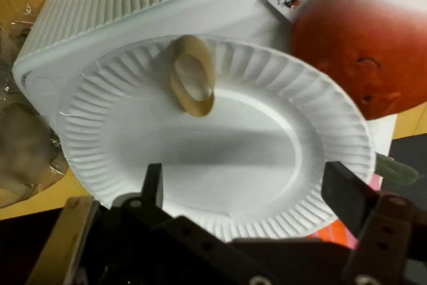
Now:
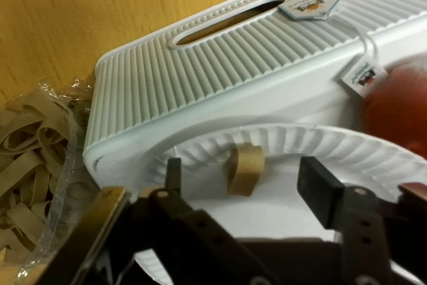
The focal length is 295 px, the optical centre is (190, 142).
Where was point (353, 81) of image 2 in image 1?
[279, 2]
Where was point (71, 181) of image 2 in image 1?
[9, 101]
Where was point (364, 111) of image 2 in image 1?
[291, 36]
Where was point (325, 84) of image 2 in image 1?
[253, 6]
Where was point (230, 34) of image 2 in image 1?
out of view
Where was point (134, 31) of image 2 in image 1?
out of view
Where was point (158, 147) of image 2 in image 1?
[86, 65]
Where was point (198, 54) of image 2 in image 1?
out of view
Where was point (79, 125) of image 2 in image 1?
[16, 44]
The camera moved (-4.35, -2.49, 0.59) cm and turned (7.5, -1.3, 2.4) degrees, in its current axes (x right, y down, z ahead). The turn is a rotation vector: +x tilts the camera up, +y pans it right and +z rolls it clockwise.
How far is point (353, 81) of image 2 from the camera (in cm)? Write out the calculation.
In image 1: (279, 2)
Lens distortion: small
Corrected for the turn = (279, 2) rotated by (-7.5, 1.3, -2.4) degrees = (277, 43)
Shift in x = 277 − 353 = -76 px
Pixels from centre = 277 − 190 = 87 px
Depth = (focal length × move right − pixels from centre × move ahead) / shift = (295 × (-4.35) − 87 × 0.59) / (-76) = (-1283.25 − 51.33) / (-76) = -1334.58 / (-76) = 17.6 cm
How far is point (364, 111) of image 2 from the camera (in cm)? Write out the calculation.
In image 1: (291, 36)
Lens distortion: small
Corrected for the turn = (291, 36) rotated by (-7.5, 1.3, -2.4) degrees = (291, 73)
Shift in x = 291 − 364 = -73 px
Pixels from centre = 291 − 190 = 101 px
Depth = (focal length × move right − pixels from centre × move ahead) / shift = (295 × (-4.35) − 101 × 0.59) / (-73) = (-1283.25 − 59.59) / (-73) = -1342.84 / (-73) = 18.4 cm
